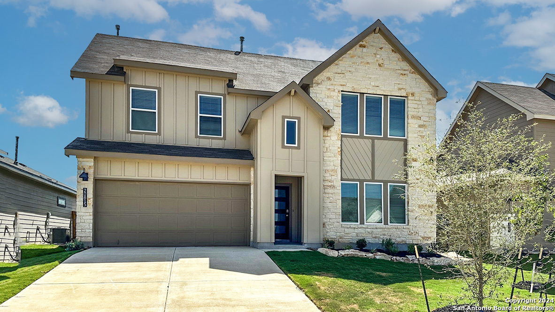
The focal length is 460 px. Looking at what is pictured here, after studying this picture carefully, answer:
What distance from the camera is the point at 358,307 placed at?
7.39m

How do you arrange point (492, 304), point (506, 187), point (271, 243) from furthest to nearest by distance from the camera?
1. point (271, 243)
2. point (492, 304)
3. point (506, 187)

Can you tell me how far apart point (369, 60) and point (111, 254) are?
10148 millimetres

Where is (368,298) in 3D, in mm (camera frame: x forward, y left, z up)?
(7871, -1567, -2461)

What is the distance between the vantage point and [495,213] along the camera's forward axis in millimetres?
6512

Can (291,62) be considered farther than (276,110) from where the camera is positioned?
Yes

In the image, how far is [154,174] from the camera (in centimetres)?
1405

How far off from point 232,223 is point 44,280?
6559 mm

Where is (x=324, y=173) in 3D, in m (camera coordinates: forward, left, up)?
(14.63, -1.51, -0.56)

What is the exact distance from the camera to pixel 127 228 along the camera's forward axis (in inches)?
549

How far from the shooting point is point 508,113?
18.1m

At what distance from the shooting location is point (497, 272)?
6.48 metres

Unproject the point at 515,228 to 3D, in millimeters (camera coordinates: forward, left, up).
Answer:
(6461, -3366, -1023)

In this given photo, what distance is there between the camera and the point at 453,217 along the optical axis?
21.8ft

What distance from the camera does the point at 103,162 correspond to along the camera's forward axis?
540 inches

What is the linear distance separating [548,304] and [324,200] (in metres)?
7.52

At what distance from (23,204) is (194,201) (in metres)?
7.03

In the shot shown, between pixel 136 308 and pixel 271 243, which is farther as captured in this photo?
pixel 271 243

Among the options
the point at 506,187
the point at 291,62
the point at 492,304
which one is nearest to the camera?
the point at 506,187

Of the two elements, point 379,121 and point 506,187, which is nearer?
point 506,187

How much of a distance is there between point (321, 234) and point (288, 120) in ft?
12.2

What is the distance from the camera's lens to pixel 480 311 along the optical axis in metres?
6.50

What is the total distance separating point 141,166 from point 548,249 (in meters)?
14.0
